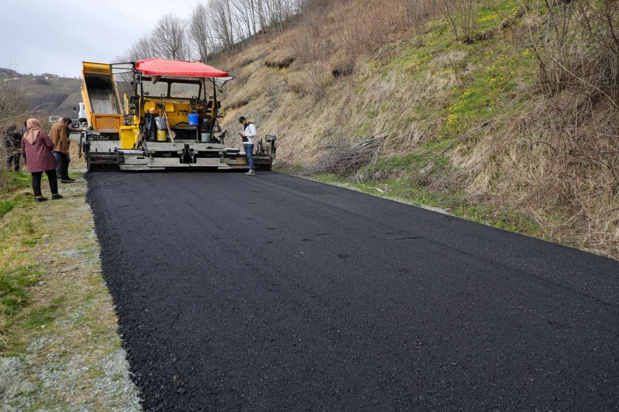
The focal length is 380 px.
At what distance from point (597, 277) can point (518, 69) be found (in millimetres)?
7473

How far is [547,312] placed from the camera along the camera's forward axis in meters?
3.11

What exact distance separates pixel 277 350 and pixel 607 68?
796 centimetres

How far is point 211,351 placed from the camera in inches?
96.6

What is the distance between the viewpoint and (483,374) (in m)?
2.31

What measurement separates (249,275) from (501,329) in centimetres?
220

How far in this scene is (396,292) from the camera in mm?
3352

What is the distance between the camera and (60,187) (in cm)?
843

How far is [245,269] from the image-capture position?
3.75m

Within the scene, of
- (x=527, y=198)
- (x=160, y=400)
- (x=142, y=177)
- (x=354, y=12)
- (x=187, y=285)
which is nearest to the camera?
(x=160, y=400)

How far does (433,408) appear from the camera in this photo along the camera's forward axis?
6.68ft

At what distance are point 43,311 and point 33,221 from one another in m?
3.16

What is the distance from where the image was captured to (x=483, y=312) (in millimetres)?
3059

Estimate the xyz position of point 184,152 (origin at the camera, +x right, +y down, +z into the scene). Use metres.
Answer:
(-3.66, -1.56, 11.04)

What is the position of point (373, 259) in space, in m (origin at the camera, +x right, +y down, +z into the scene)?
(0.70, 0.59, 4.13)

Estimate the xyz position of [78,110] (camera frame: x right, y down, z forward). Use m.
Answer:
(-10.86, -4.51, 17.66)

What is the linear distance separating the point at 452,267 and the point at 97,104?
16186 millimetres

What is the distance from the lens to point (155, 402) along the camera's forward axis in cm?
205

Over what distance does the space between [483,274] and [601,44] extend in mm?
6054

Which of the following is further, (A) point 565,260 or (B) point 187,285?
(A) point 565,260

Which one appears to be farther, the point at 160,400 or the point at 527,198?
the point at 527,198

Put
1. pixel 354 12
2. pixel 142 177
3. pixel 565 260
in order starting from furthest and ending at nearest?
1. pixel 354 12
2. pixel 142 177
3. pixel 565 260

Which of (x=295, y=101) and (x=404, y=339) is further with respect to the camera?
(x=295, y=101)
